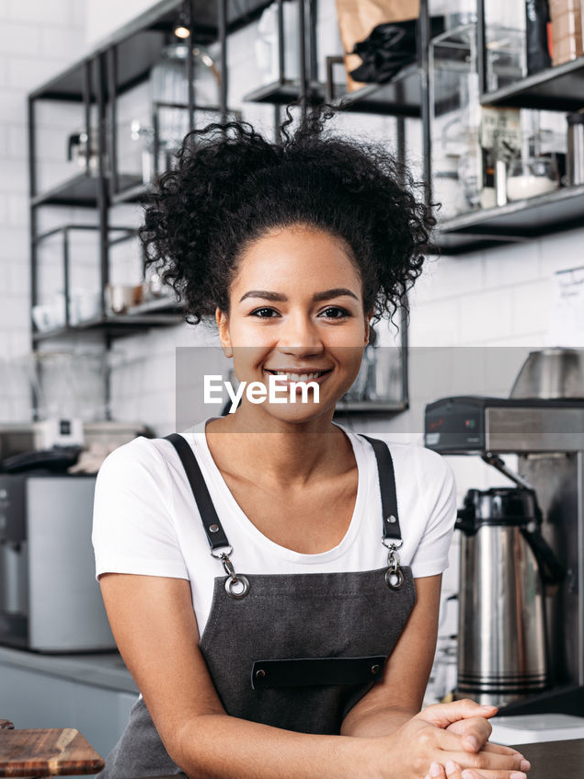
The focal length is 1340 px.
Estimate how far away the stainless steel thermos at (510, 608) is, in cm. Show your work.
Opposite edges: (504, 487), (509, 701)
Physical size across the line of sight ~ 38.4 cm
Size in the image = sqrt((509 - 504)**2 + (701 - 487)**2) = 214 px
Depth = focal length * physical size / size in the image = 1340 * 38.4 / 214 = 240.4 cm
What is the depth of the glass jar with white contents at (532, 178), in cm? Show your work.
Opposite edges: (506, 180), (559, 180)
Physical size across the line of sight ~ 10.2 cm
Size in the image = 559 - 506 = 53 px
Depth = focal length * physical size / size in the image = 1340 * 10.2 / 53 = 257.9 cm
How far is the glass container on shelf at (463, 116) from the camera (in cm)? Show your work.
Opposite edges: (469, 24), (472, 210)
Physical size across the line of sight ~ 38.6 cm
Size in the image = sqrt((472 - 469)**2 + (210 - 24)**2) = 186 px
Depth = focal length * physical size / size in the image = 1340 * 38.6 / 186 = 278.1 cm
